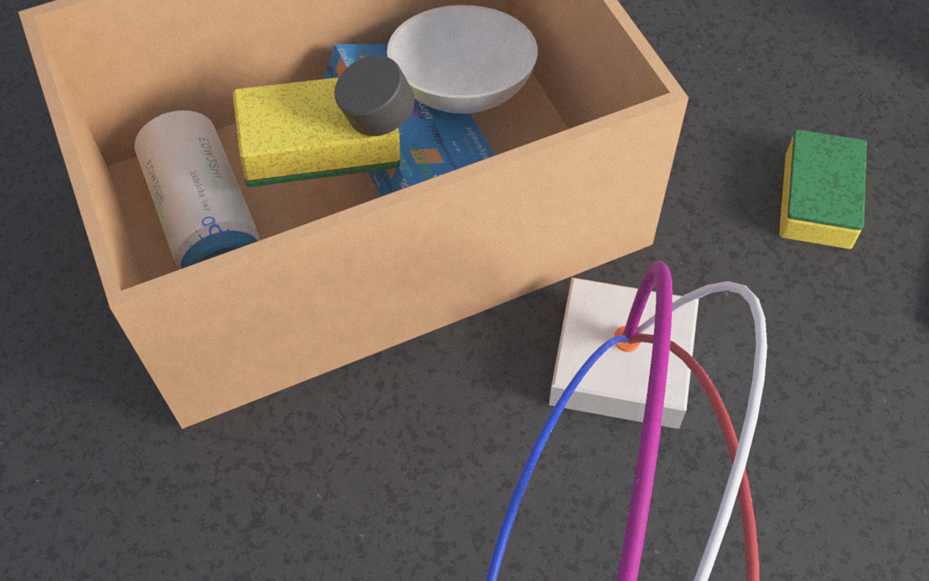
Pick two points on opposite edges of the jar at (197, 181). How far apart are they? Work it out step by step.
True size ≈ 6.2 cm
Edges: (152, 198), (231, 170)
Apparent size = √((231 - 152)² + (198 - 170)²) = 84 px
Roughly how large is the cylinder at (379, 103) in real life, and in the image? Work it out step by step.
True size ≈ 5.5 cm
Edges: (353, 63), (396, 128)
Apparent size = √((396 - 353)² + (128 - 63)²) = 78 px
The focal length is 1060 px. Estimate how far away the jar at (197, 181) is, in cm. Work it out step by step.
Depth = focal length × true size / apparent size = 1060 × 6.2 / 84 = 78.2 cm
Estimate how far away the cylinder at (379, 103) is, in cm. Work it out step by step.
Depth = focal length × true size / apparent size = 1060 × 5.5 / 78 = 74.7 cm
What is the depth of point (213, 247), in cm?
75.4
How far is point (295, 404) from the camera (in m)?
0.760
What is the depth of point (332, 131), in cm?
74.7
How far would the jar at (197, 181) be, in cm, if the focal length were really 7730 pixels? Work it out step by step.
Depth = focal length × true size / apparent size = 7730 × 6.2 / 84 = 570.5 cm
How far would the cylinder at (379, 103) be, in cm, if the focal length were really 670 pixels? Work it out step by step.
Depth = focal length × true size / apparent size = 670 × 5.5 / 78 = 47.2 cm
